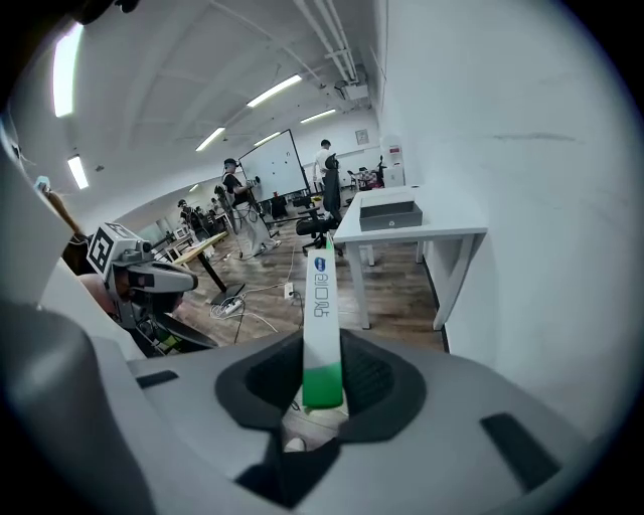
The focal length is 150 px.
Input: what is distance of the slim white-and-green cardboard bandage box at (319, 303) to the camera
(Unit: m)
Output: 0.10
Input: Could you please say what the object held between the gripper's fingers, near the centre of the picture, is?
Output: It is a slim white box with a green end and dark printed lettering.
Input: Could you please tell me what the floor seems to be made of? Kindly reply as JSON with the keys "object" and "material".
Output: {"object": "floor", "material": "wood or wood-look planks"}
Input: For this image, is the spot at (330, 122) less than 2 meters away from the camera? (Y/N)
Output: N
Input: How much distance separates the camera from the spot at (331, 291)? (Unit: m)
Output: 0.10
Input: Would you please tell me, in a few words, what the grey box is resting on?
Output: On the white table.
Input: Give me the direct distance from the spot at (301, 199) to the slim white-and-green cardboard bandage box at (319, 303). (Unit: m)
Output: 2.00
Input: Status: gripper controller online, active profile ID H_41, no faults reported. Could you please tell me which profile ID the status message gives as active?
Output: The active profile ID is H_41.
